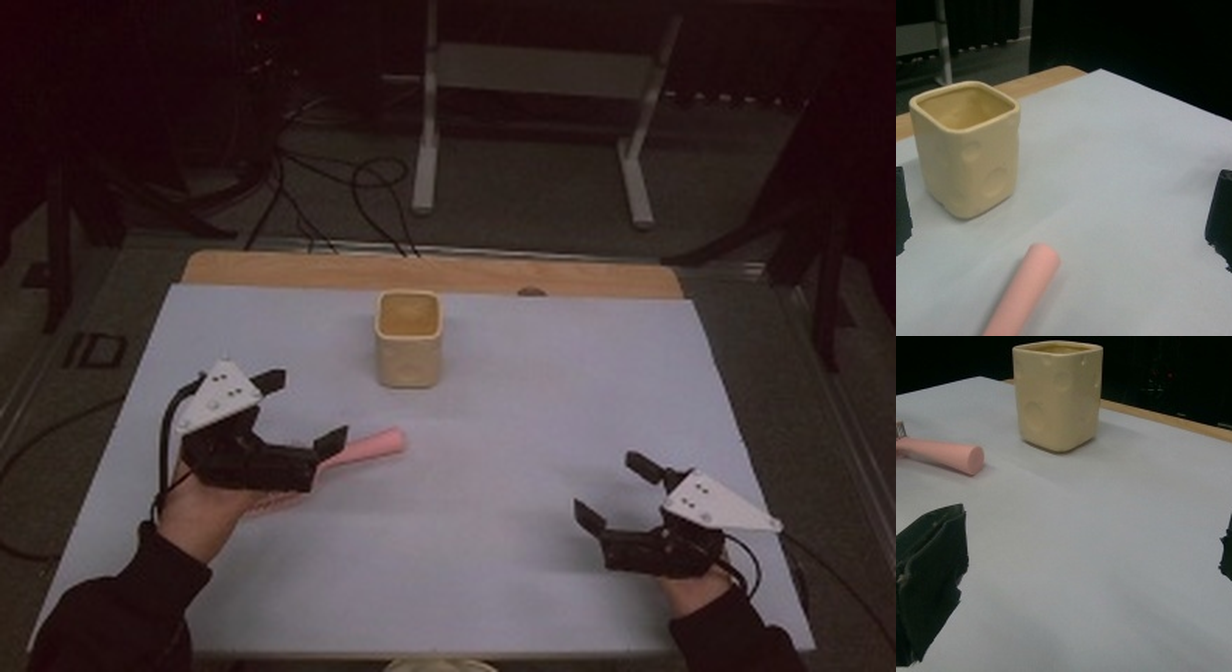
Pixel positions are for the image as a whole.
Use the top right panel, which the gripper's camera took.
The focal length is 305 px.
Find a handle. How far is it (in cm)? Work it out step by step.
Pixel: (1024, 290)
Endpoints: (1008, 286), (1036, 302)
Span in the image = √((1036 - 1008)² + (302 - 286)²) = 32 px
Physical span ≈ 2.4 cm
Depth = focal length × physical span / span in the image = 305 × 2.4 / 32 = 22.9 cm
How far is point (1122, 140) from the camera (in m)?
0.450
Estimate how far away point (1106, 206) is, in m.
0.342
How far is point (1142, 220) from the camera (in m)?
0.328
